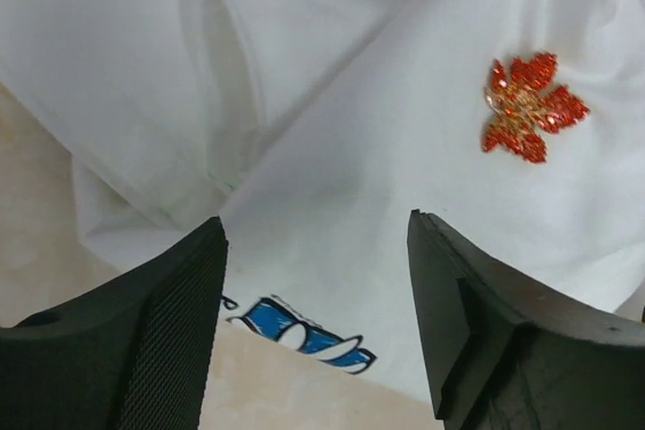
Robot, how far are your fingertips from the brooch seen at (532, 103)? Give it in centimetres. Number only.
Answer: 11.0
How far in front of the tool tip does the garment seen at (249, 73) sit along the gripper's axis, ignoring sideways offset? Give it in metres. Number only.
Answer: 0.054
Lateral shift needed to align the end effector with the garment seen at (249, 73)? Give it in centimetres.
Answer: 2.6 to the left
